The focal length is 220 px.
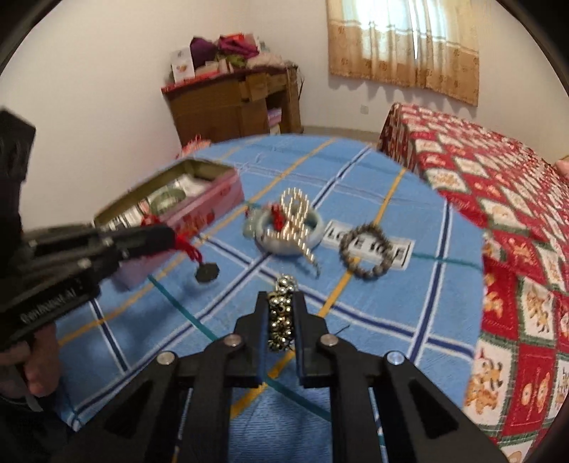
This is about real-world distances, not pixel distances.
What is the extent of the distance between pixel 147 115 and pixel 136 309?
4.563 feet

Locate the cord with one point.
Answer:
(187, 246)

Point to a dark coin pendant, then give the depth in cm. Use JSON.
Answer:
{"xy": [206, 273], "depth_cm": 18.0}

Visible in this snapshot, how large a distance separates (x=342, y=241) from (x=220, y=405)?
0.185 meters

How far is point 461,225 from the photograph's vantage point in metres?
0.168

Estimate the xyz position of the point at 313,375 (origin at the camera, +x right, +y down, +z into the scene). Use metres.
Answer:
(0.012, 0.045, 0.064)

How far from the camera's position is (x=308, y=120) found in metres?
2.052

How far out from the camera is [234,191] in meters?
0.271

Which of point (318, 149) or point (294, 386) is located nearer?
point (294, 386)

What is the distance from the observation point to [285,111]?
1715 mm

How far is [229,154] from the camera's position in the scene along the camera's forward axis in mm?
407

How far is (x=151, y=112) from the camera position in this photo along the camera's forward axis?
1034mm

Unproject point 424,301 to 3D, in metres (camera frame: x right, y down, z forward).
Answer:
(0.115, 0.046, 0.138)

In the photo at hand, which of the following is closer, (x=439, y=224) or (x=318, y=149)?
(x=439, y=224)

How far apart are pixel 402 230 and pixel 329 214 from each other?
0.282ft

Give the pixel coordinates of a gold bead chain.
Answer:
[281,313]

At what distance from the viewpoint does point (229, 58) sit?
1.074 meters

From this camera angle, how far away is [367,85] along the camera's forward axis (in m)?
1.537

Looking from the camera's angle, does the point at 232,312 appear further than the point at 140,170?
No

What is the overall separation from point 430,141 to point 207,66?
135.5cm
